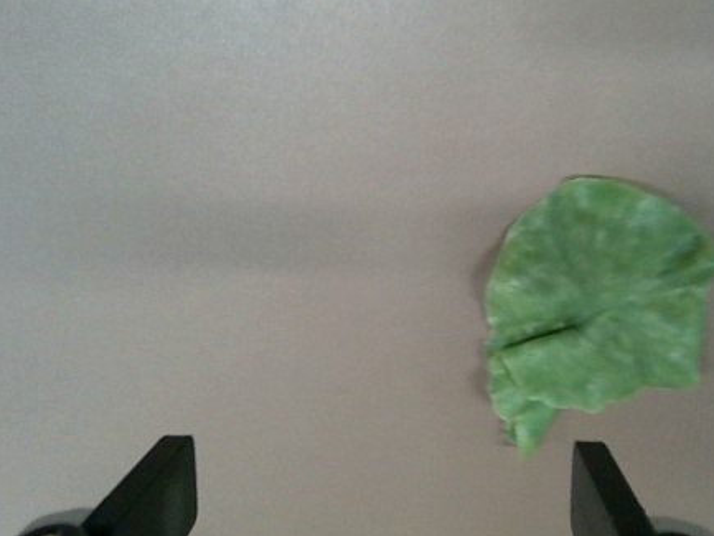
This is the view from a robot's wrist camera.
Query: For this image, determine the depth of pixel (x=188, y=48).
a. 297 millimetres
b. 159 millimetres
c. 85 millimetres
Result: a.
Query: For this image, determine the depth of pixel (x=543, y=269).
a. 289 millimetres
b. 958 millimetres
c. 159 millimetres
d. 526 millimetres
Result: a.
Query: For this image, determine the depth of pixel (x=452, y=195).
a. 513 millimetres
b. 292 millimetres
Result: b.
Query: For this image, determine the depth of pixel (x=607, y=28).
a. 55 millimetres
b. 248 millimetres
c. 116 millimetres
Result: b.
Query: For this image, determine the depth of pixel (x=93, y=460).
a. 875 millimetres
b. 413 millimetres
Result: b.
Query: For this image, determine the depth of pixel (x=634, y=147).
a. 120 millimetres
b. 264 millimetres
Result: b.
